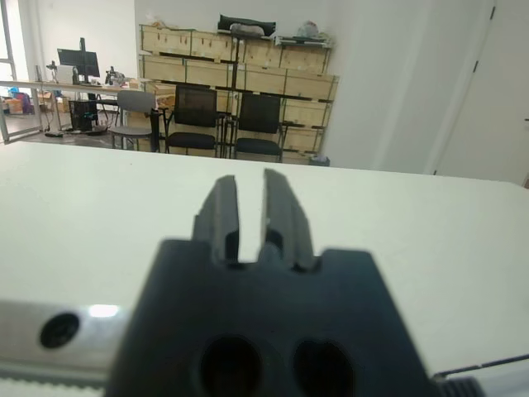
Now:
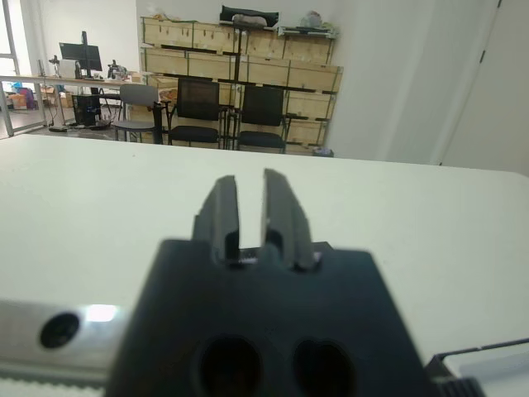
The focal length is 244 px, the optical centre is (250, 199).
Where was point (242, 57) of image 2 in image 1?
[239, 65]
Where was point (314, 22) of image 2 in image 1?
[310, 32]
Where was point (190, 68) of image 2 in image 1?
[188, 75]
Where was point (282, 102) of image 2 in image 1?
[279, 110]
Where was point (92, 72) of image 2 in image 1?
[90, 78]
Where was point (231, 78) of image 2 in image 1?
[229, 85]
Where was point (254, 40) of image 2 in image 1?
[251, 49]
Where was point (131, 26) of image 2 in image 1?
[130, 33]
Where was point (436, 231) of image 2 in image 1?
[433, 243]
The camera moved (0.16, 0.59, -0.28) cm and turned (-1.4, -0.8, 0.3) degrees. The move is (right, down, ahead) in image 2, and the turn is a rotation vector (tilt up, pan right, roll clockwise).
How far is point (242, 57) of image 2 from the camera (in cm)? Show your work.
Same point in image 1: (239, 65)
Lens distortion: small
Corrected for the turn = (239, 65) rotated by (1.4, 0.8, -0.3) degrees = (242, 57)
Disparity in x = 242 - 242 = 0 px, too small to triangulate
Depth by eye: about 239.1 cm
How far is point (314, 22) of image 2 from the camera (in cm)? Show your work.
Same point in image 1: (310, 32)
Lens distortion: small
Corrected for the turn = (310, 32) rotated by (1.4, 0.8, -0.3) degrees = (314, 22)
Disparity in x = 314 - 314 = 0 px, too small to triangulate
Depth by eye: about 231.0 cm
